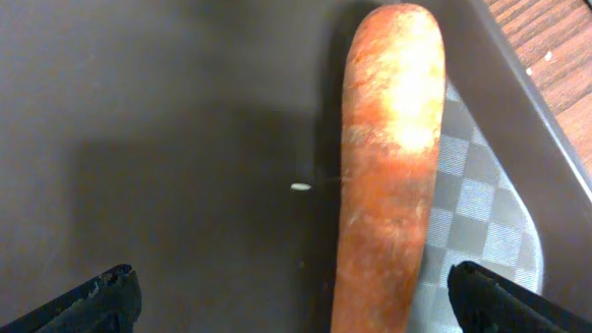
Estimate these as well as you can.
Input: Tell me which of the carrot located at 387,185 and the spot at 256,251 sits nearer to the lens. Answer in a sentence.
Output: Looking at the carrot located at 387,185 and the spot at 256,251, the camera sits closer to the carrot located at 387,185.
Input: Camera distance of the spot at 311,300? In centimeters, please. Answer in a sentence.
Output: Along the camera's viewing axis, the spot at 311,300 is 10.9 cm out.
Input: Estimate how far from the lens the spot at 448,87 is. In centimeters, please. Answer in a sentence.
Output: From where the picture was taken, the spot at 448,87 is about 11.5 cm away.
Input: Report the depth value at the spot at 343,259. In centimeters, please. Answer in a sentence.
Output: The spot at 343,259 sits 9.2 cm from the camera.
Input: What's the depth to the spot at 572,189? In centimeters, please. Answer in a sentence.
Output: Looking through the camera, the spot at 572,189 is about 10.0 cm away.
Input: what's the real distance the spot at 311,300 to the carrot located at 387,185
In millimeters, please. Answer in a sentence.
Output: The distance from the spot at 311,300 to the carrot located at 387,185 is 49 mm.
